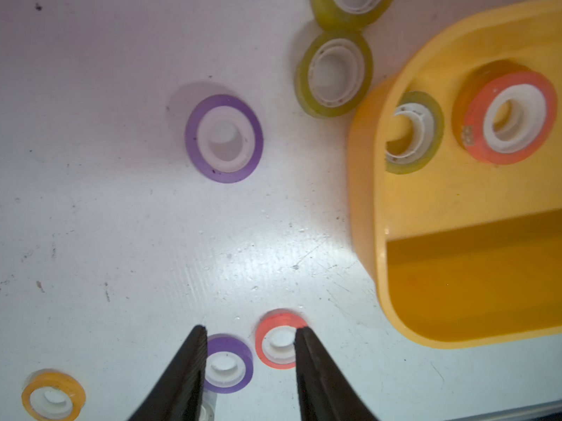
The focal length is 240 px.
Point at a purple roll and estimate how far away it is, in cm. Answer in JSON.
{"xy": [222, 108], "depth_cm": 16.5}
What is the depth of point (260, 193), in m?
0.181
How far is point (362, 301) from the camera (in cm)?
20.8
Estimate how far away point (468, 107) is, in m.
0.158
